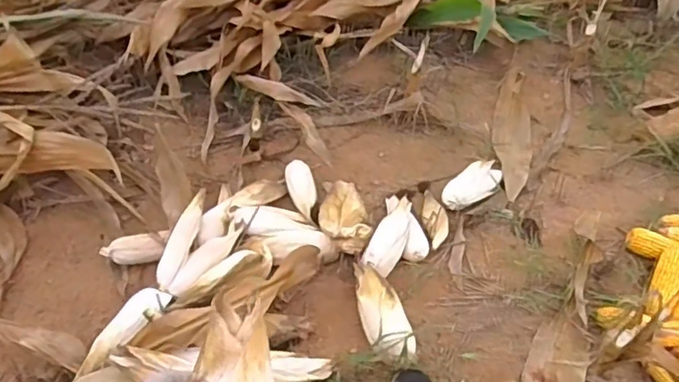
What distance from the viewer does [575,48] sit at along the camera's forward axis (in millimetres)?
1626

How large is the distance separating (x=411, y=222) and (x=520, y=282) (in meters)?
0.25

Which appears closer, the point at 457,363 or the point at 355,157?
the point at 457,363

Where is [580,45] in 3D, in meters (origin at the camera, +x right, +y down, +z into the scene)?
(0.684, -0.413, 1.620)

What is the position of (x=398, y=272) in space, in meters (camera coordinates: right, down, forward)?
(0.118, 0.162, 1.132)

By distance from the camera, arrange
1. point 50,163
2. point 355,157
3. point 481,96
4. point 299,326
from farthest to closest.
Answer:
point 481,96 → point 355,157 → point 50,163 → point 299,326

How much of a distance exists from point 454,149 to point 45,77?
0.97 meters

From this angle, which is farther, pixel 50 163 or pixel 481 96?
pixel 481 96

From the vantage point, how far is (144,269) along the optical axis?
3.849 ft

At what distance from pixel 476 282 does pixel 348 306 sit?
0.27 metres

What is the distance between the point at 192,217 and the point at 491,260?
2.032 ft

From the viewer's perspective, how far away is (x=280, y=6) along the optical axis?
1.60 meters

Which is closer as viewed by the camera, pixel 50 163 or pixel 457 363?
pixel 457 363

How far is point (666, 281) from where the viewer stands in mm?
1148

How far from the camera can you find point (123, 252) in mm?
1165

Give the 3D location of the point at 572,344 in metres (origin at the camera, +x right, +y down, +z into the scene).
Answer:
(0.433, 0.285, 1.064)

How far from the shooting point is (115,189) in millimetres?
1262

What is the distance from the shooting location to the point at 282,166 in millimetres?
1392

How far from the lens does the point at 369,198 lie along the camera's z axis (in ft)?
4.48

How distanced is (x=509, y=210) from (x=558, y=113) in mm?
482

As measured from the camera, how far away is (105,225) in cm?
122.4

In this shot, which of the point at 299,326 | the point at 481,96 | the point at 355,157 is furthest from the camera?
the point at 481,96

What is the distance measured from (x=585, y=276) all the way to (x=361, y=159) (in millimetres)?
588
